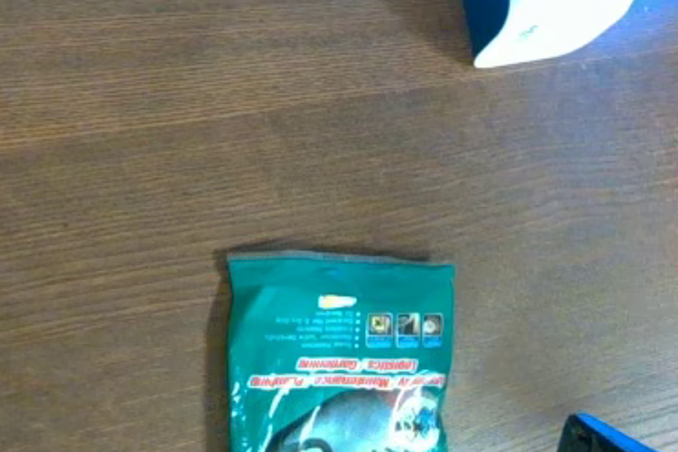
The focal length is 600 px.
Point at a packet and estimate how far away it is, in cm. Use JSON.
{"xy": [340, 317], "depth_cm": 33.9}
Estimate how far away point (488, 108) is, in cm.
39.3
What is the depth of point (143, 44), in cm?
34.3
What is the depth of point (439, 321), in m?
0.354
